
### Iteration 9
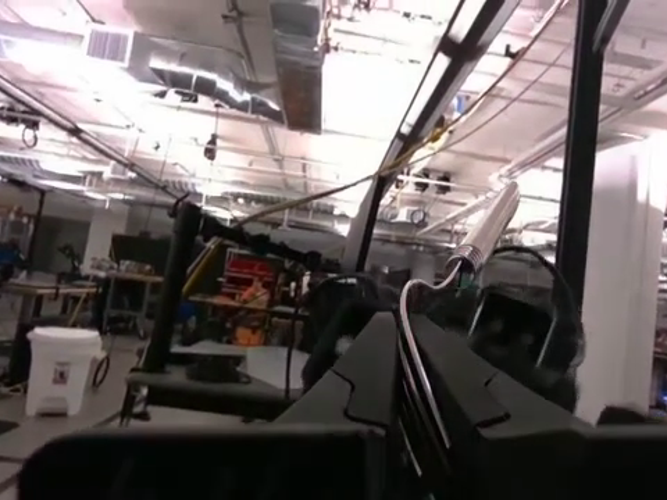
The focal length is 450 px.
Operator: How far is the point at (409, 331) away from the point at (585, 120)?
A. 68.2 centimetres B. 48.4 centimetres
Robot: A.

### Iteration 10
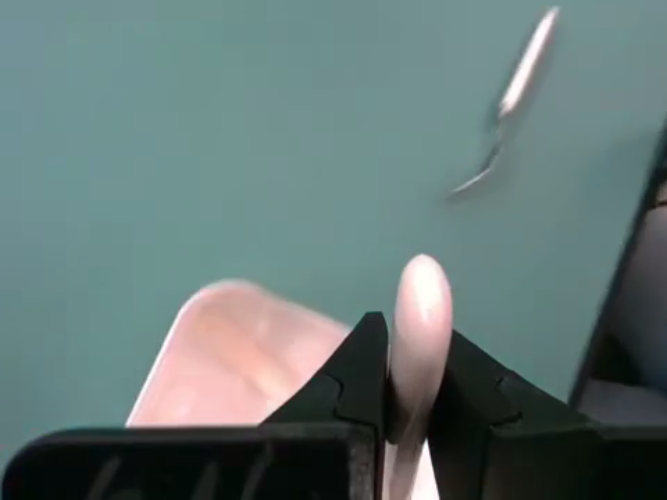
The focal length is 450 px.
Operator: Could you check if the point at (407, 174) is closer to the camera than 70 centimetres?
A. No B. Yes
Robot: B.
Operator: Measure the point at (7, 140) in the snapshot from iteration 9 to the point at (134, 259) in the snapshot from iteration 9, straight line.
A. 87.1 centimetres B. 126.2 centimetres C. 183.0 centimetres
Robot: C.
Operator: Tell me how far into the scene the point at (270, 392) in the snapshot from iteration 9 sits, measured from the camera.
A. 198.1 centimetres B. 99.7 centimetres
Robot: B.

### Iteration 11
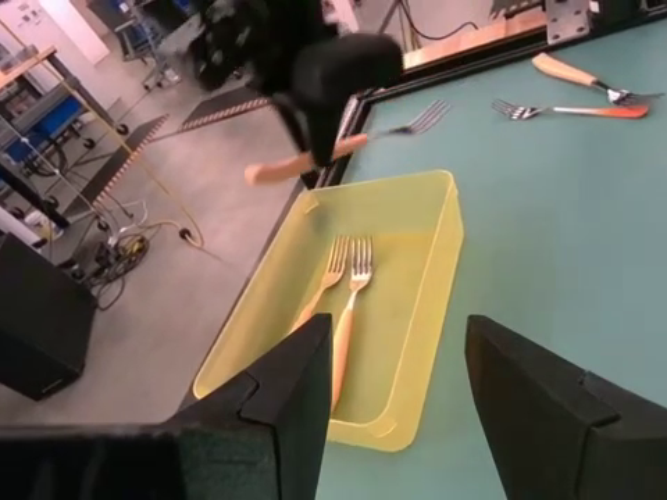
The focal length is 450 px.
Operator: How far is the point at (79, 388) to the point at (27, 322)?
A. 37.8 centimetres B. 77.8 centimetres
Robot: A.
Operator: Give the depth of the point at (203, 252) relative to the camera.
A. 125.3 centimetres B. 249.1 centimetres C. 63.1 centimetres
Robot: B.

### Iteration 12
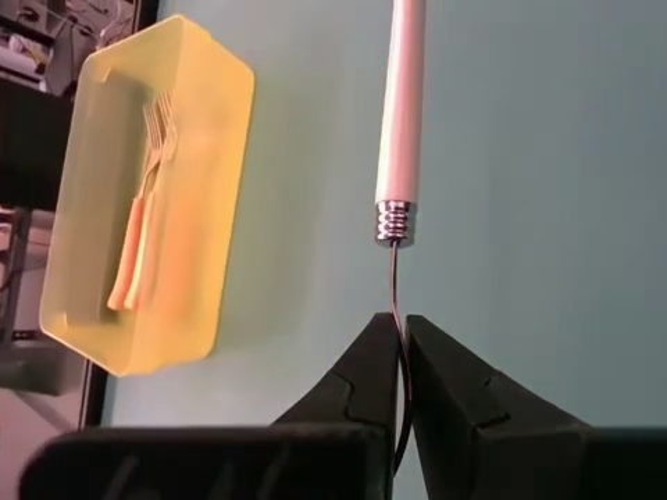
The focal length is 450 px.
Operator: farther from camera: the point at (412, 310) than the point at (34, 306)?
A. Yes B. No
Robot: B.
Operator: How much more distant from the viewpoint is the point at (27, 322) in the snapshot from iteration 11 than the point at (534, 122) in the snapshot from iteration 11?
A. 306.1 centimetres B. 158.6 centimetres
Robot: B.
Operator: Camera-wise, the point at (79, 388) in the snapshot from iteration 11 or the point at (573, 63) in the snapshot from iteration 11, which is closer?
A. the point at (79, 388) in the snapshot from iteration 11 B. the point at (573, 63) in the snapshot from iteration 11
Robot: B.
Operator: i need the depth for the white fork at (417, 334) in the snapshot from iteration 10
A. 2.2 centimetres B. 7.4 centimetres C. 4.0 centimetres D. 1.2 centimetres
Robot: B.
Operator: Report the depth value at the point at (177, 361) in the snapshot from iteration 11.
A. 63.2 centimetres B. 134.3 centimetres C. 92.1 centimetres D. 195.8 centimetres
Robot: D.
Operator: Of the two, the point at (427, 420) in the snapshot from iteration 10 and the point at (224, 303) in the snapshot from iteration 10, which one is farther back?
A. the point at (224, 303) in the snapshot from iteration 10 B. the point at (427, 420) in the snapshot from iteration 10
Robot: A.
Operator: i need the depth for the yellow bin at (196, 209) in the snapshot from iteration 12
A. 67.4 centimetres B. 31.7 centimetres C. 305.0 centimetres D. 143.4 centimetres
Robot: B.
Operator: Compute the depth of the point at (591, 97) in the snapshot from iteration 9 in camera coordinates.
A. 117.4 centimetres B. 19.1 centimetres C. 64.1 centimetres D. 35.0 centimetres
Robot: C.
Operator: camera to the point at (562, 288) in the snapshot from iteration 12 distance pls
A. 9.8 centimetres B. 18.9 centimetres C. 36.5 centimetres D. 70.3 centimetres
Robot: B.
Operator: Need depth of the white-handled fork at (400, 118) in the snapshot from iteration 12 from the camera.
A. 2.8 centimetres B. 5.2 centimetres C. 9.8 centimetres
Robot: C.
